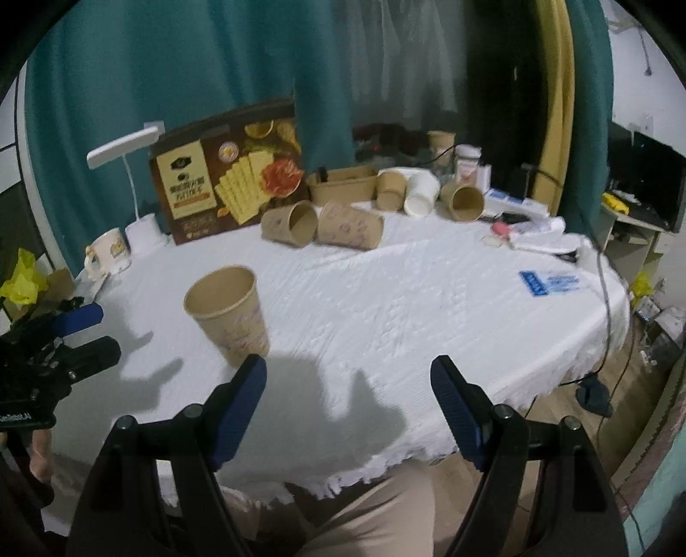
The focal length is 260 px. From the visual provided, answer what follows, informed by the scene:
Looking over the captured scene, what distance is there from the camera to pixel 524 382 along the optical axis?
211 millimetres

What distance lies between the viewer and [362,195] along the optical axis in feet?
1.86

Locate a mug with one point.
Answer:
(107, 255)

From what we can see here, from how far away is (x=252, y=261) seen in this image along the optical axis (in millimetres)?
420

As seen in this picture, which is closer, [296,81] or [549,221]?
[549,221]

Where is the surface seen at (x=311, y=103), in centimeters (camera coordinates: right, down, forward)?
(-8.0, -42.0, 49.0)

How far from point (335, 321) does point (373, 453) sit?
0.15 m

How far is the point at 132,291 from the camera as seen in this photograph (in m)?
0.39

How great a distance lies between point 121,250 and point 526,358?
80.8cm

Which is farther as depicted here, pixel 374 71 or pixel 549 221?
pixel 374 71

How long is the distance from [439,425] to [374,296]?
6.79 inches

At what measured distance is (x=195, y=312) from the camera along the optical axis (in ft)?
0.72

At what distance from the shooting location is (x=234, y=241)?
19.28 inches

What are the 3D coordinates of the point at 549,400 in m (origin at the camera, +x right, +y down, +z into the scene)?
(0.875, 0.492, 0.803)

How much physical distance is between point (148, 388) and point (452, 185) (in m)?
0.59

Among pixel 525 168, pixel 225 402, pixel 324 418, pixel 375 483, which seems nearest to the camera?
pixel 225 402

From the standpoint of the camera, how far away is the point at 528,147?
29.52 inches

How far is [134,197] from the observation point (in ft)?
1.50
